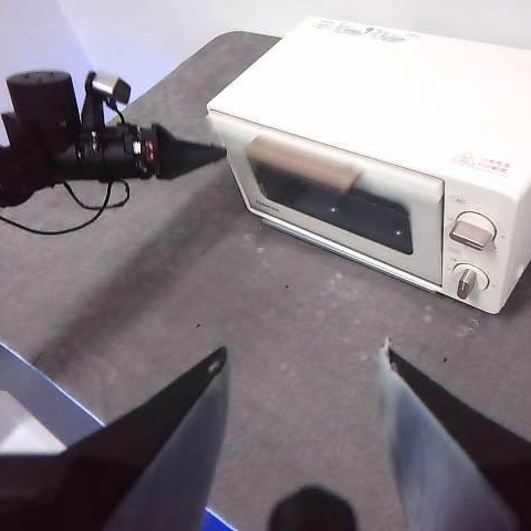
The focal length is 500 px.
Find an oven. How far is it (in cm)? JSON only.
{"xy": [418, 110], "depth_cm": 48.9}
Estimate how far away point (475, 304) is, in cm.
53.7
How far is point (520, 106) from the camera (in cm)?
46.5
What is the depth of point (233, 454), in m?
0.518
